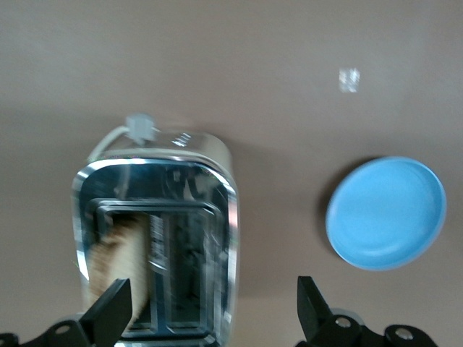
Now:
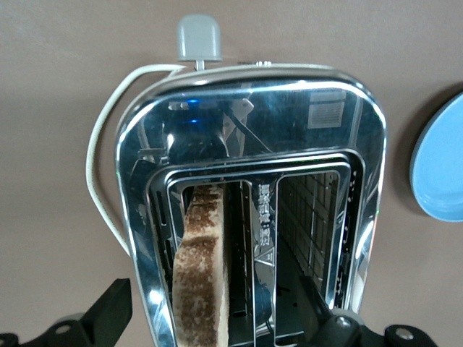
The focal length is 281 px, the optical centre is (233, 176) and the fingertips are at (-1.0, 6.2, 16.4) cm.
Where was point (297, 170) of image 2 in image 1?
[175, 211]
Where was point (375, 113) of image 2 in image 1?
[220, 183]
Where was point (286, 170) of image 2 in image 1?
[168, 209]
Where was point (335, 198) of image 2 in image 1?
[205, 231]
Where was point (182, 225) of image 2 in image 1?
[107, 234]
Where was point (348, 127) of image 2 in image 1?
[204, 189]
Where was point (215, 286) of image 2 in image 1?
[112, 268]
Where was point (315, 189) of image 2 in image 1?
[193, 224]
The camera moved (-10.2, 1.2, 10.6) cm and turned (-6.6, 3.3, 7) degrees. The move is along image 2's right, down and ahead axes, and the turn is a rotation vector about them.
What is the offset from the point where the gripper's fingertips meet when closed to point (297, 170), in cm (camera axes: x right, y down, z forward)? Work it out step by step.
In image 1: (175, 211)
Lens distortion: small
Without the rotation = (175, 211) rotated by (6.6, -3.3, -7) degrees = (161, 187)
Shift in x = 161 - 297 = -136 px
Pixels from centre = 161 - 233 = -72 px
Depth = (focal length · move right - pixels from centre · move ahead) / shift = (281 · (-10.2) - (-72) · 10.6) / (-136) = (-2866.2 - (-763.2)) / (-136) = -2103 / (-136) = 15.5 cm
Right of the camera = (x - centre x) · depth / focal length = (297 - 233) · 15.5 / 281 = 3.5 cm
Down from the camera = (y - centre y) · depth / focal length = (170 - 176) · 15.5 / 281 = -0.3 cm
Offset = (right, down, depth) - fingertips = (3.5, -0.3, 15.5) - (-1.0, 6.2, 16.4) = (4.5, -6.5, -0.9) cm
If I closed now, would that point be between the fingertips? no
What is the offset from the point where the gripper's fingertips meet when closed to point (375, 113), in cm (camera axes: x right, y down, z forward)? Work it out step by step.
In image 1: (220, 183)
Lens distortion: small
Without the rotation = (220, 183) rotated by (6.6, -3.3, -7) degrees = (203, 153)
Shift in x = 203 - 375 = -172 px
Pixels from centre = 203 - 233 = -30 px
Depth = (focal length · move right - pixels from centre · move ahead) / shift = (281 · (-10.2) - (-30) · 10.6) / (-172) = (-2866.2 - (-318)) / (-172) = -2548.2 / (-172) = 14.8 cm
Right of the camera = (x - centre x) · depth / focal length = (375 - 233) · 14.8 / 281 = 7.5 cm
Down from the camera = (y - centre y) · depth / focal length = (113 - 176) · 14.8 / 281 = -3.3 cm
Offset = (right, down, depth) - fingertips = (7.5, -3.3, 14.8) - (-1.0, 6.2, 16.4) = (8.5, -9.5, -1.6) cm
If I closed now, would that point be between the fingertips? no
